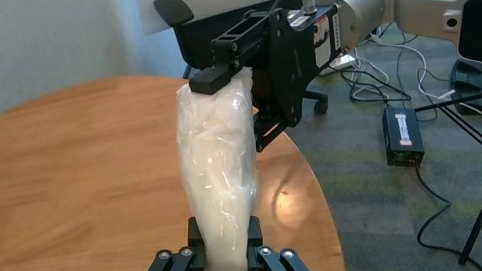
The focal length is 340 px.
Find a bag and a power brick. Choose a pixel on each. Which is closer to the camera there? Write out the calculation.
Bag: at (215, 155), depth ≈ 17.6 cm
Power brick: at (403, 134), depth ≈ 122.8 cm
Depths: 17.6 < 122.8
Answer: bag
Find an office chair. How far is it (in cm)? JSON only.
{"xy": [178, 13], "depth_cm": 106.5}
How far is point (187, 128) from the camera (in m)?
0.189
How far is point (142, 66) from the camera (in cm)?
129.3
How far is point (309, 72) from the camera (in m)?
0.262
